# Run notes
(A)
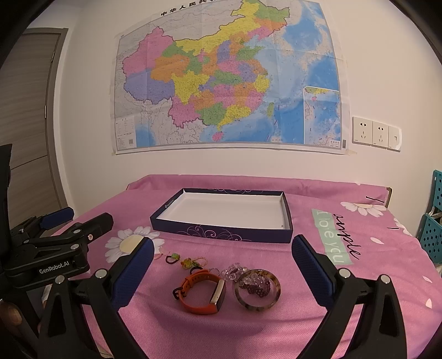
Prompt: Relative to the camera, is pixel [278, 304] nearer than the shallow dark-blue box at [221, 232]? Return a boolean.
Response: True

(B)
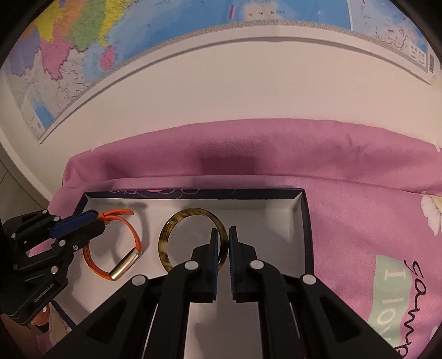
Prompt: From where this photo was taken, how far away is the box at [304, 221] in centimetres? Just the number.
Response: 12.0

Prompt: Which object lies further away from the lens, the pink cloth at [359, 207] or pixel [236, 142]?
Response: pixel [236, 142]

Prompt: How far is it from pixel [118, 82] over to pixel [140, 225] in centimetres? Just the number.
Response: 19.2

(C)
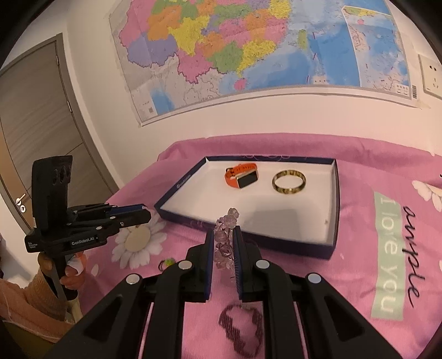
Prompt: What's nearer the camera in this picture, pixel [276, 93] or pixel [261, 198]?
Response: pixel [261, 198]

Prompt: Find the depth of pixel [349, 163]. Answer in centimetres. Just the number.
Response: 25.6

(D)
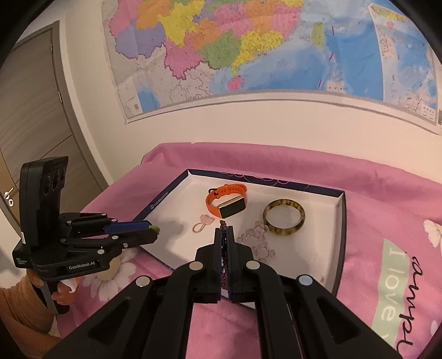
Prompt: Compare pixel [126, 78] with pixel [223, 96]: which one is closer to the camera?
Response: pixel [223, 96]

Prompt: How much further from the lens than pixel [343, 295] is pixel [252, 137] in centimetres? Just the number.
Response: 22.2

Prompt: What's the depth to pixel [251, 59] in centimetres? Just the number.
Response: 23.3

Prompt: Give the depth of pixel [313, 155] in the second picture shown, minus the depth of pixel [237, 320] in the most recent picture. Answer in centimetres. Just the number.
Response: 3.6

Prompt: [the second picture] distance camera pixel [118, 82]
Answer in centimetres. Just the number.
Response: 16.3

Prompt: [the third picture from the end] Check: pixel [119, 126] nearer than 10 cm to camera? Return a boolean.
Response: False

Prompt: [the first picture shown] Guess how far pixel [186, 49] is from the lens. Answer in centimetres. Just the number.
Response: 44.1

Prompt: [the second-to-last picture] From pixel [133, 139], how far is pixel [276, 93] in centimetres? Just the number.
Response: 73.7

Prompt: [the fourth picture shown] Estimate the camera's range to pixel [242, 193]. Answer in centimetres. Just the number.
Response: 27.4

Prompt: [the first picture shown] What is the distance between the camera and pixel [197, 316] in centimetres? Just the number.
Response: 16.9

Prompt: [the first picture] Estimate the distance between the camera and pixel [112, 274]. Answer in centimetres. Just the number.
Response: 6.3

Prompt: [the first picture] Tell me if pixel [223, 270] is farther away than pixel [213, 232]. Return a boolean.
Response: False

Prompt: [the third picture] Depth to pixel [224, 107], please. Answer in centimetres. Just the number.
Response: 41.5

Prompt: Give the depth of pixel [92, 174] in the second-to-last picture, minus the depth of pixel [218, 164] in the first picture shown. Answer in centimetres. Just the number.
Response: 48.3

